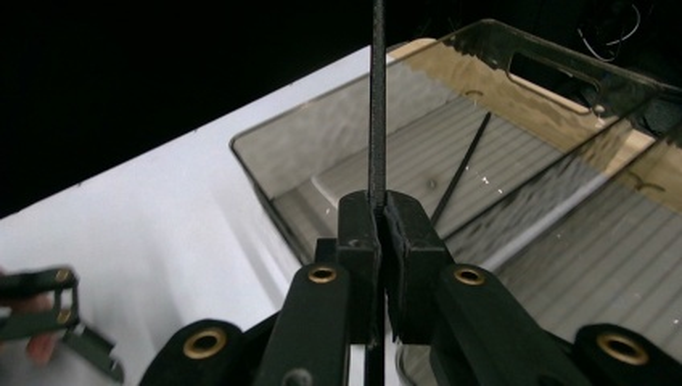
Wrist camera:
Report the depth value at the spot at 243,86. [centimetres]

Around 63.5 cm

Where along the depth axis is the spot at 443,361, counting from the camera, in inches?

Around 2.7 in

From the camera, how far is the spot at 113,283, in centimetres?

Around 27.5 cm

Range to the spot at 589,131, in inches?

Around 11.2 in

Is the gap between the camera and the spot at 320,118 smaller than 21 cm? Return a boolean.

False

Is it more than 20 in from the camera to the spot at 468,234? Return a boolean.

False

